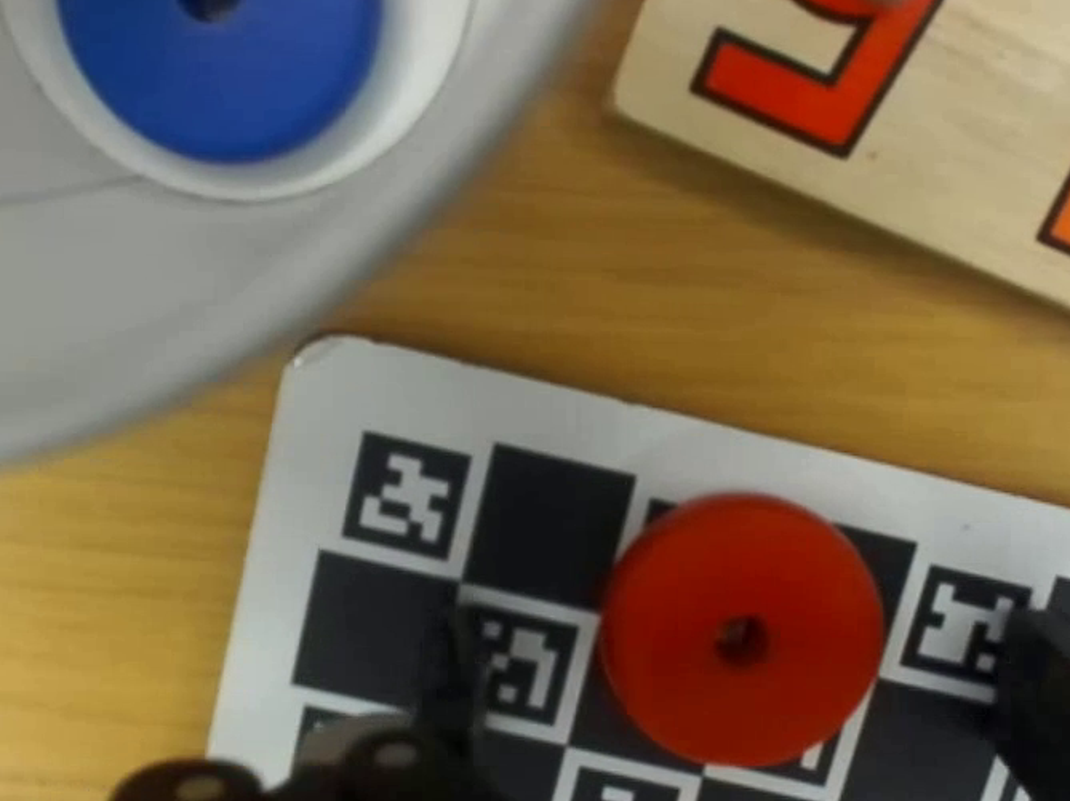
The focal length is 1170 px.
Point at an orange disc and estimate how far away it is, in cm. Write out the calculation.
Location: (741, 643)
Opposite edges: (604, 614), (883, 646)
Size in pixels = √((883 − 604)² + (646 − 614)²) = 281 px
Physical size ≈ 3.7 cm
Depth = focal length × physical size ÷ size in pixels = 1170 × 3.7 ÷ 281 = 15.4 cm
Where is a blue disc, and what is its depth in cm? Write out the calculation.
Location: (223, 11)
Opposite edges: (67, 42), (376, 42)
Size in pixels = 376 − 67 = 309 px
Physical size ≈ 3.6 cm
Depth = focal length × physical size ÷ size in pixels = 1170 × 3.6 ÷ 309 = 13.6 cm
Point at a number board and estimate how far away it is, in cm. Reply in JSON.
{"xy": [954, 115], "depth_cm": 14.4}
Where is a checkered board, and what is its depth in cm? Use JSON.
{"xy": [464, 483], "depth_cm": 16.1}
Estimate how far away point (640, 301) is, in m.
0.16
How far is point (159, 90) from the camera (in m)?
0.14
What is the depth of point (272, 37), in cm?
13.7
